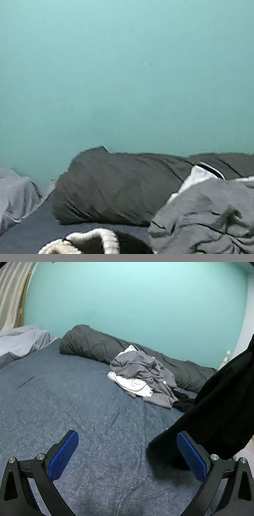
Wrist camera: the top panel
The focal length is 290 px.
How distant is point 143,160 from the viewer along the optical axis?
3.994 ft

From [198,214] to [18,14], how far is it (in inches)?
55.76

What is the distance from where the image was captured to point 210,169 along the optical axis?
1.036 m

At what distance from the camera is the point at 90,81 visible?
4.615 feet

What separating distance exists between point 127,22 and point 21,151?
40.32 inches

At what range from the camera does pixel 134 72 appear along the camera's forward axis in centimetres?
129.6

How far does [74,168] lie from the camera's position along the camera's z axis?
1.235 metres

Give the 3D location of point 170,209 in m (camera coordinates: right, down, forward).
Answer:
(0.138, 0.252, 0.864)

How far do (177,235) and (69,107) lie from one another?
0.935 meters

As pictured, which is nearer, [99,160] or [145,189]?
[145,189]

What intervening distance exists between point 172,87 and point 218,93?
19.8 cm

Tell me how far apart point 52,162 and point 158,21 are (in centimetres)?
97.2

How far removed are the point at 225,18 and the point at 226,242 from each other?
0.848 metres

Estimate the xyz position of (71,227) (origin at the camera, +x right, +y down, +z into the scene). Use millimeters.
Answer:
(-236, 423, 1163)

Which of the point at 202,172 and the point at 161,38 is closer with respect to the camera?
the point at 202,172

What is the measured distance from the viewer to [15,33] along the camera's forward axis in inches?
61.02

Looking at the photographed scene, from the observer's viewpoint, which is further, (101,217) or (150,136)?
(150,136)

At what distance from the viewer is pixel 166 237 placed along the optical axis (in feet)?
2.686

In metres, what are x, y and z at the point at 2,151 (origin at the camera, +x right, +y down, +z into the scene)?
(-0.828, 0.141, 1.812)

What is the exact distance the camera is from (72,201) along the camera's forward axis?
1.143 metres

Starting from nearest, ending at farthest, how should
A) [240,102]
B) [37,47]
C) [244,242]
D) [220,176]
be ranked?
[244,242]
[220,176]
[240,102]
[37,47]

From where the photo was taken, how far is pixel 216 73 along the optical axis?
3.730 feet

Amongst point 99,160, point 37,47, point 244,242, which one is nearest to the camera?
point 244,242
